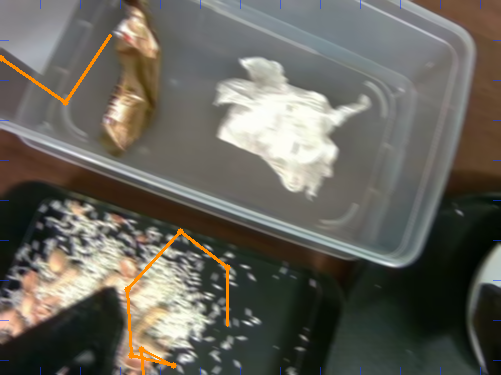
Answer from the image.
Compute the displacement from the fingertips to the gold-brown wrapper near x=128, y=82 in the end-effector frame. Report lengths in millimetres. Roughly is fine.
140 millimeters left, 13 millimeters up, 225 millimeters forward
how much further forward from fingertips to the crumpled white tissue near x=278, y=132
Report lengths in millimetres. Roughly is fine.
213 millimeters
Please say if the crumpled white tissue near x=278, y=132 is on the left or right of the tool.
left
